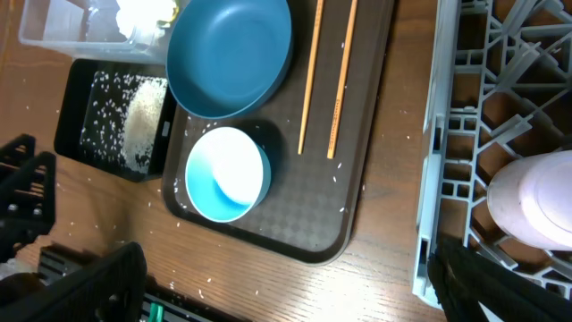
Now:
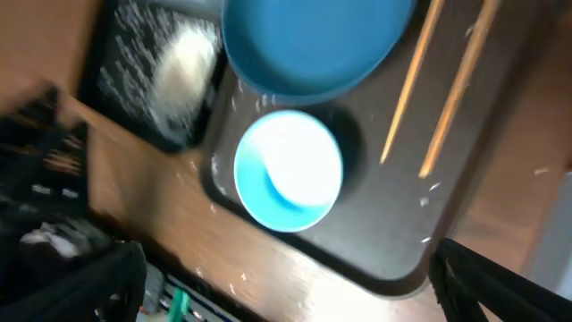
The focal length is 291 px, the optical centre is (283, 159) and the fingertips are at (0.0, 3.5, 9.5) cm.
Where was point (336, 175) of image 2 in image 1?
[263, 171]
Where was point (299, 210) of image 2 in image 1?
[243, 207]
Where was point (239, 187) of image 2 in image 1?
[192, 196]
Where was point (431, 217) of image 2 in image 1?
[341, 191]
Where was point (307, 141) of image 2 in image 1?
[237, 149]
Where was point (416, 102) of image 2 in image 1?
[315, 104]
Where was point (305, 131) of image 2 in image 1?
[234, 141]
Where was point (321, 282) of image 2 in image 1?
[270, 268]
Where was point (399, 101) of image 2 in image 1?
[304, 105]
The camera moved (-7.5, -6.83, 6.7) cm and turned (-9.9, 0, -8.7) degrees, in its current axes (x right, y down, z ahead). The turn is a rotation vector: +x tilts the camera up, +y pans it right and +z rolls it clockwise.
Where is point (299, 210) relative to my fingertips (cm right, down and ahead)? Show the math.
In image 1: (243, 207)
Lens distortion: small
Corrected for the turn = (243, 207) rotated by (9.9, 0, 8.7) degrees = (241, 150)
Shift in y = 150 − 210 = -60 px
Pixels from centre = 150 − 159 = -9 px
Depth = (focal length × move down − pixels from centre × move ahead) ÷ shift = (291 × (-6.83) − (-9) × 6.7) ÷ (-60) = (-1987.53 − (-60.3)) ÷ (-60) = -1927.23 ÷ (-60) = 32.1 cm
Right of the camera = (x − centre x) × depth ÷ focal length = (299 − 283) × 32.1 ÷ 291 = 1.8 cm
Down from the camera = (y − centre y) × depth ÷ focal length = (210 − 159) × 32.1 ÷ 291 = 5.6 cm
Offset = (right, down, depth) − fingertips = (1.8, 5.6, 32.1) − (0.0, 3.5, 9.5) = (1.8, 2.1, 22.6) cm
Between the fingers? no
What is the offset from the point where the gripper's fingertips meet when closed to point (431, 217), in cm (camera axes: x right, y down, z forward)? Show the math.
In image 1: (341, 191)
Lens distortion: small
Corrected for the turn = (341, 191) rotated by (9.9, 0, 8.7) degrees = (339, 149)
Shift in x = 339 − 431 = -92 px
Pixels from centre = 339 − 283 = 56 px
Depth = (focal length × move right − pixels from centre × move ahead) ÷ shift = (291 × (-7.5) − 56 × 6.7) ÷ (-92) = (-2182.5 − 375.2) ÷ (-92) = -2557.7 ÷ (-92) = 27.8 cm
Right of the camera ≈ 14.3 cm
Down from the camera ≈ 5.6 cm
Offset = (right, down, depth) − fingertips = (14.3, 5.6, 27.8) − (0.0, 3.5, 9.5) = (14.3, 2.1, 18.3) cm
Between the fingers? no
